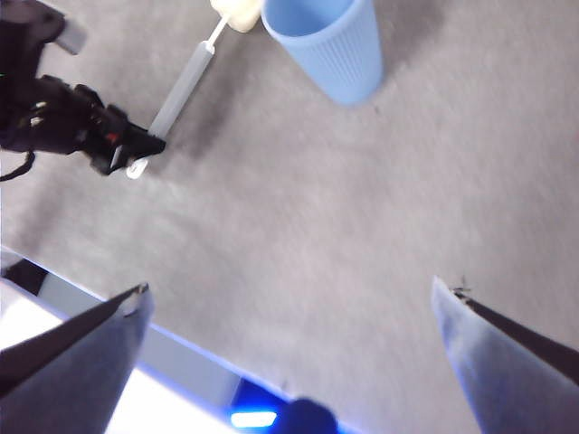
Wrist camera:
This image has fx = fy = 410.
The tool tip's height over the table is 19.8 cm.
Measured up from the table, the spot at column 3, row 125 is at 16.0 cm.
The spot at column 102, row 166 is 6.4 cm above the table.
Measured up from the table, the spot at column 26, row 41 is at 17.7 cm.
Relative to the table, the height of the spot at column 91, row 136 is 8.8 cm.
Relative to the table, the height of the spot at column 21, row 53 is 17.6 cm.
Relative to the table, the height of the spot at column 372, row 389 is 0.0 cm.
